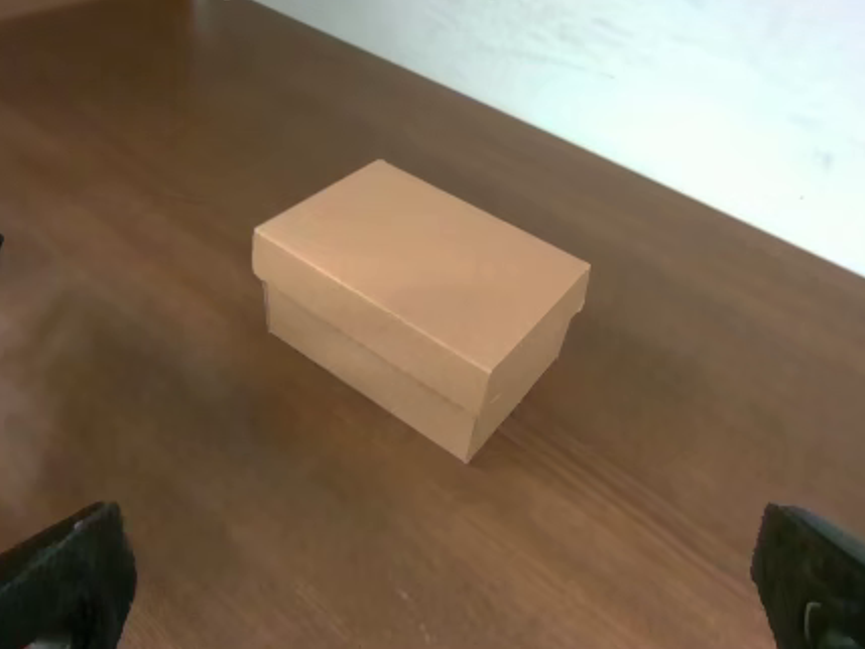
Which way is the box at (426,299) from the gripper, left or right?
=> left
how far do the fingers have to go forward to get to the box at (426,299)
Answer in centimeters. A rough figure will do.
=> approx. 31 cm
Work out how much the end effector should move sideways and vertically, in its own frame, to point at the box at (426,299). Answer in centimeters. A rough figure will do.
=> left: 2 cm / down: 11 cm
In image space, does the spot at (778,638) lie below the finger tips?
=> yes
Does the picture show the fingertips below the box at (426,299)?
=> yes
